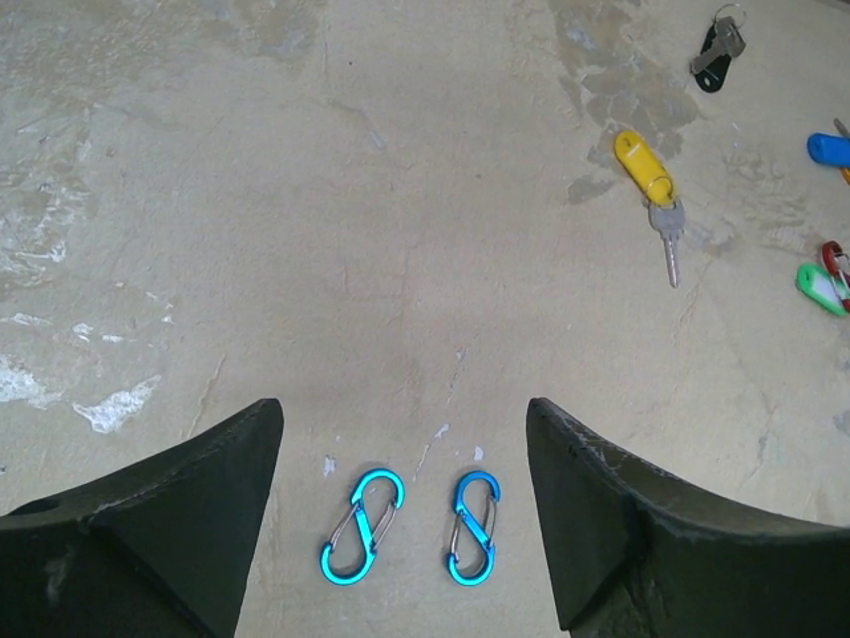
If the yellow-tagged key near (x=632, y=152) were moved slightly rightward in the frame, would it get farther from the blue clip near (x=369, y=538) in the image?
yes
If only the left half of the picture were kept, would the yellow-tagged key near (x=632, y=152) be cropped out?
yes
